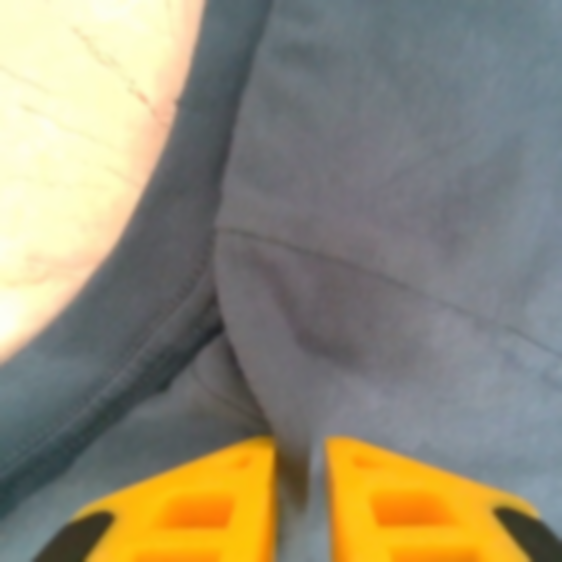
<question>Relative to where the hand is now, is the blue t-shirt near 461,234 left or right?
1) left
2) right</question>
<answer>2</answer>
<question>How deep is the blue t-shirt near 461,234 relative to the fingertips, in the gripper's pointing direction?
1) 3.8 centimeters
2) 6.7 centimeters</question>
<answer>1</answer>
